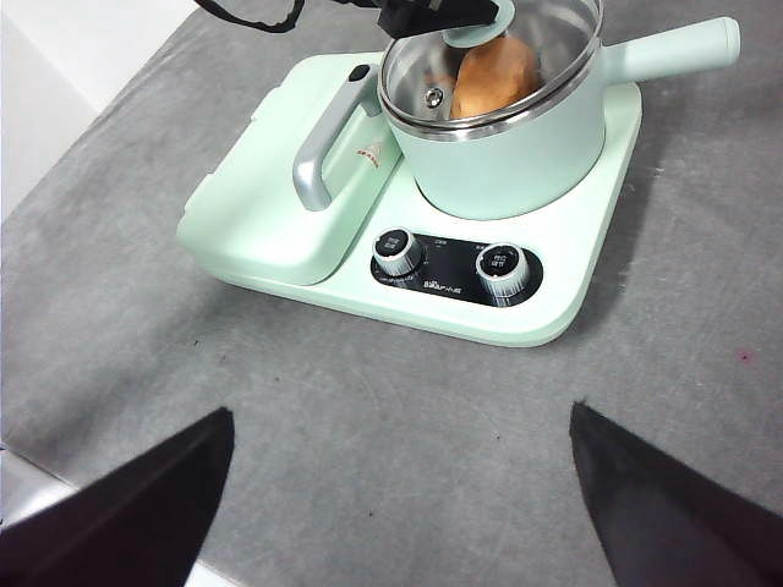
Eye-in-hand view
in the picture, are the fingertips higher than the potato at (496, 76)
No.
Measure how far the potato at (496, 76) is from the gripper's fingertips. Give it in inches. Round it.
12 inches.
